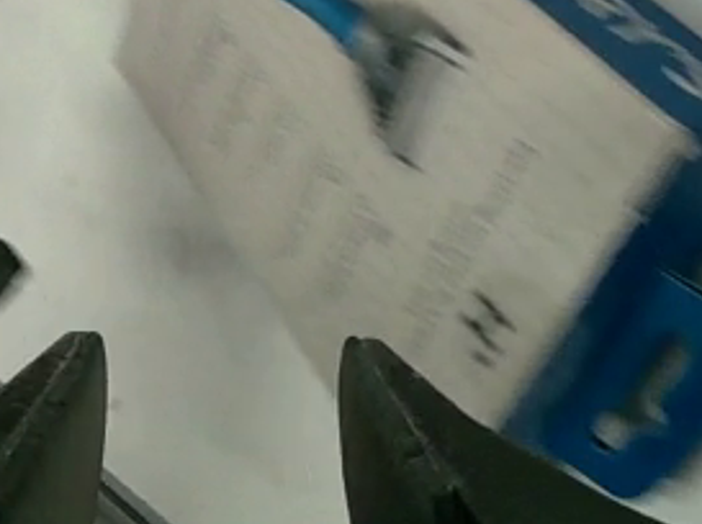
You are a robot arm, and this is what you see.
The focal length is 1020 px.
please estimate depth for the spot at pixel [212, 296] 366 millimetres
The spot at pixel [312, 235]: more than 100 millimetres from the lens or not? yes
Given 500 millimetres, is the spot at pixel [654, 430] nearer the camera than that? yes
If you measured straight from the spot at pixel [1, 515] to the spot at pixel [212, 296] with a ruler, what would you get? 285 millimetres
